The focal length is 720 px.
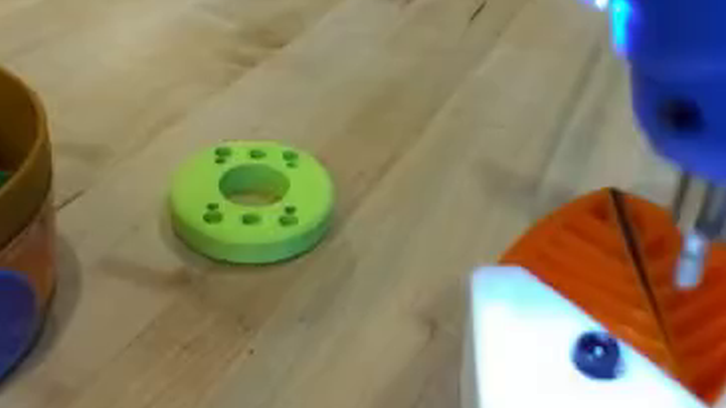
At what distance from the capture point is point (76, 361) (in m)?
0.333

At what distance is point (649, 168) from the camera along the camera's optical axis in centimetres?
49.7

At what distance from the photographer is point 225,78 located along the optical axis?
1.735ft

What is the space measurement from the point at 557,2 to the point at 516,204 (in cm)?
34.0

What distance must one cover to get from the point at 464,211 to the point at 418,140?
7.8 cm

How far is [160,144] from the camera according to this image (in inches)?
18.15

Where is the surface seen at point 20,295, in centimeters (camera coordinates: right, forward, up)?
(-13.2, 29.9, -3.5)

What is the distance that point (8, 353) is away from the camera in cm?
31.1

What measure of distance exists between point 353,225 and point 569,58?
302 mm

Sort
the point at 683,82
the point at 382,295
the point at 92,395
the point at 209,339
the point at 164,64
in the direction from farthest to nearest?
1. the point at 164,64
2. the point at 382,295
3. the point at 209,339
4. the point at 92,395
5. the point at 683,82

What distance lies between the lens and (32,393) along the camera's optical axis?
31.9 cm

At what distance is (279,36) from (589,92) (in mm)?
254

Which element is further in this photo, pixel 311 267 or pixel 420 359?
pixel 311 267

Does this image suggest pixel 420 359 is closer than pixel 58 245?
Yes

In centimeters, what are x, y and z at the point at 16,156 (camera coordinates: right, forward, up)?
(-15.2, 33.7, 2.1)

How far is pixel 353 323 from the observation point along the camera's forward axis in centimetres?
36.3

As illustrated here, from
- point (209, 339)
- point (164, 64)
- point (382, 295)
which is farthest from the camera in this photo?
point (164, 64)

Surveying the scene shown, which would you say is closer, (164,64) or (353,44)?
(164,64)

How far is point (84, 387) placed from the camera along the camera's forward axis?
0.324 meters

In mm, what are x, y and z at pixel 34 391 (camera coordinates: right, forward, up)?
(-136, 320, -78)

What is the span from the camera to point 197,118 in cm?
48.6

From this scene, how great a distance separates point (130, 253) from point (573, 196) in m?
0.270

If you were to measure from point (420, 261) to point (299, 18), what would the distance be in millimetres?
296
